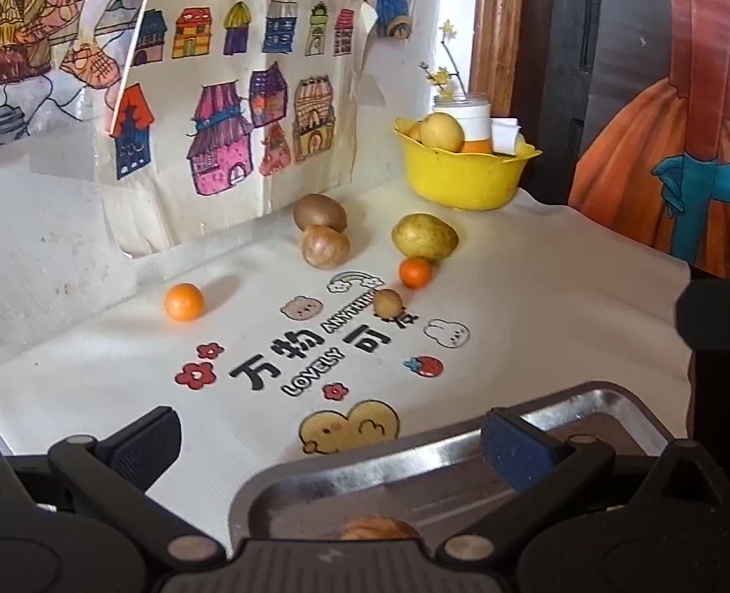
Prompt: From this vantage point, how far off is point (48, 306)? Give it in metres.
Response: around 0.344 meters

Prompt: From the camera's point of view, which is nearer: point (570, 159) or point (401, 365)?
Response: point (401, 365)

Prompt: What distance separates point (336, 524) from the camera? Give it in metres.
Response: around 0.243 meters

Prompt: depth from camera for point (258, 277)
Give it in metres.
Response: around 0.473 meters

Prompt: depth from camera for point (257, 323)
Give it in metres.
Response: around 0.408 meters

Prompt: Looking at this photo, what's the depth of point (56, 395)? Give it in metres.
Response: around 0.298 meters

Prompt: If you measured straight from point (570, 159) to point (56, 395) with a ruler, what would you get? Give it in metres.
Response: around 0.955 meters

